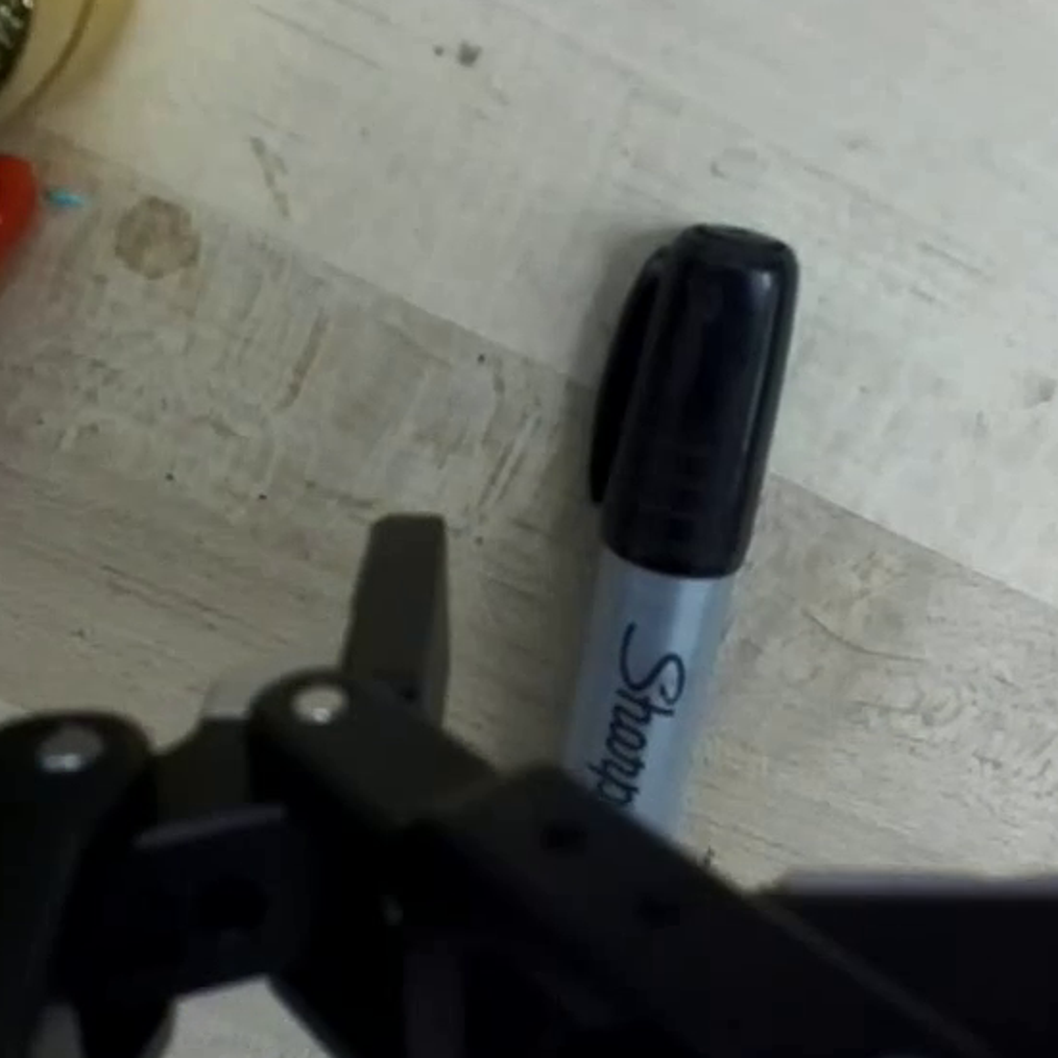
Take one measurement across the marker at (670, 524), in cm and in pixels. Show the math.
Physical size ≈ 2.2 cm
Endpoints: (599, 512), (749, 539)
Size in pixels = √((749 - 599)² + (539 - 512)²) = 152 px
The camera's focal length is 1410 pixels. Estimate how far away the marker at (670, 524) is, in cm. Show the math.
Distance from the camera = focal length · physical size / size in pixels = 1410 · 2.2 / 152 = 20.4 cm
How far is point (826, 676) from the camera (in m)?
0.241
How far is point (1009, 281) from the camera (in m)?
0.218
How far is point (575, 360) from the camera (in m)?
0.220
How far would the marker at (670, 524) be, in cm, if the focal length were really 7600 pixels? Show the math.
Distance from the camera = focal length · physical size / size in pixels = 7600 · 2.2 / 152 = 110.0 cm
